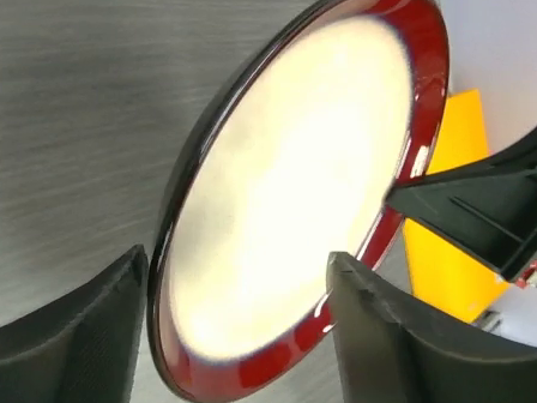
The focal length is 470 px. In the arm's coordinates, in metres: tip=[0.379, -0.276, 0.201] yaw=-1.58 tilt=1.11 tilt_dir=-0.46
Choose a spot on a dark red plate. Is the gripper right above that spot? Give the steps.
Dark red plate: pixel (199, 380)
Going straight down, the gripper lands at: (184, 254)
Offset right in the picture ≈ 0.021 m
Offset up in the picture ≈ -0.055 m
Picture right, in the arm's axes = (cos(yaw), sin(yaw)) = (cos(-1.58), sin(-1.58)) = (-0.009, -1.000)
Picture up, in the arm's axes = (-sin(yaw), cos(yaw)) = (1.000, -0.009)
Move = offset right × picture right + offset up × picture up = 0.021 × (-0.009, -1.000) + (-0.055) × (1.000, -0.009) = (-0.055, -0.021) m
New position = tip + move = (0.379, -0.276) + (-0.055, -0.021) = (0.324, -0.297) m
Length of the move = √((-0.055)² + (-0.021)²) = 0.059 m
Lined up (within 0.02 m)? 0.059 ≥ 0.02, so no
